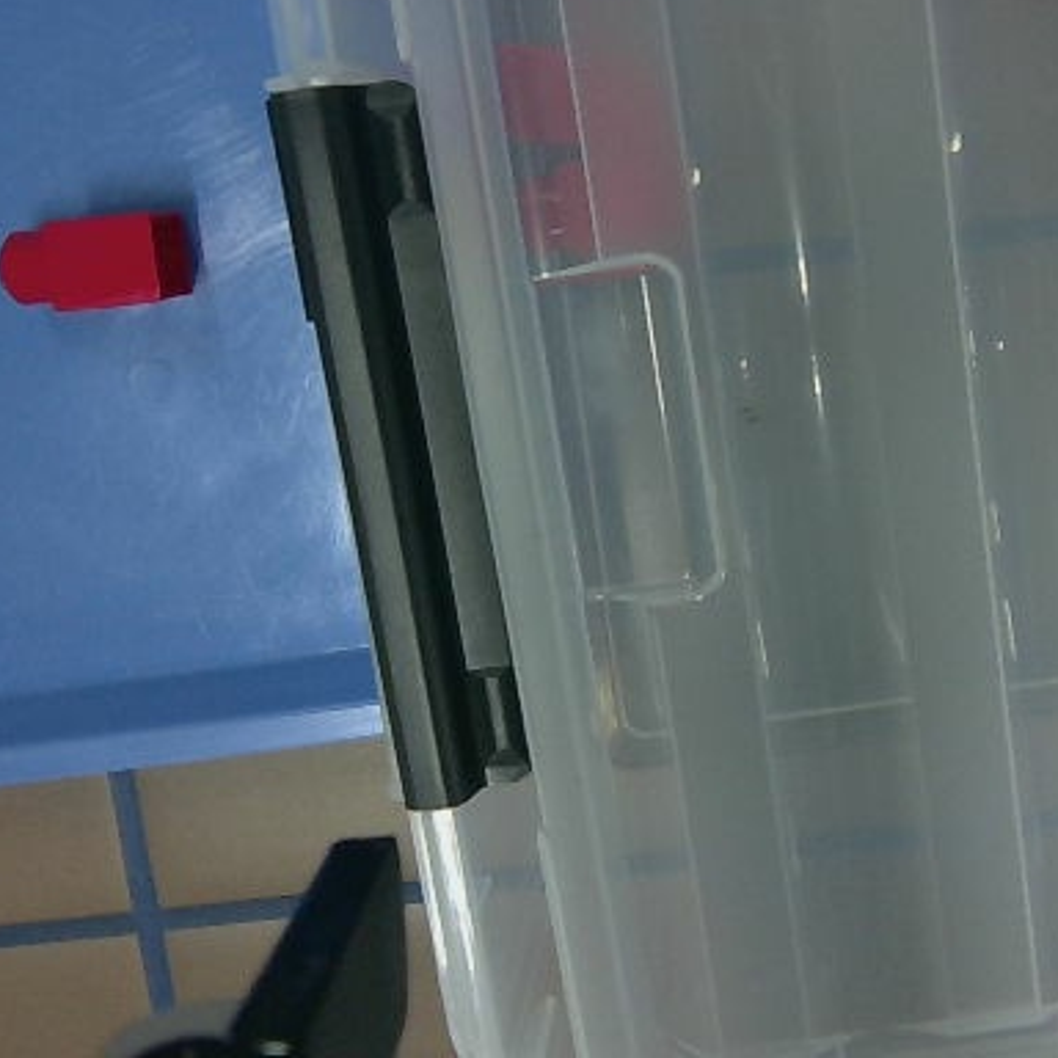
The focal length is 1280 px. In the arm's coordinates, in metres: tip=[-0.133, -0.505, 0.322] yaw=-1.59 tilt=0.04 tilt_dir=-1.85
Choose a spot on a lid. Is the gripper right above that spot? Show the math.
Lid: pixel (81, 546)
Going straight down, the gripper lands at: (687, 447)
Gap right in the picture ≈ -0.228 m
Gap up in the picture ≈ -0.030 m
Picture right, in the arm's axes = (cos(yaw), sin(yaw)) = (cos(-1.59), sin(-1.59)) = (-0.019, -1.000)
Picture up, in the arm's axes = (-sin(yaw), cos(yaw)) = (1.000, -0.019)
Move = gap right × picture right + gap up × picture up = -0.228 × (-0.019, -1.000) + (-0.030) × (1.000, -0.019) = (-0.026, 0.229) m
New position = tip + move = (-0.133, -0.505) + (-0.026, 0.229) = (-0.159, -0.276) m
Distance to move = √((-0.026)² + 0.229²) = 0.230 m
Lined up (within 0.02 m)? 0.230 ≥ 0.02, so no
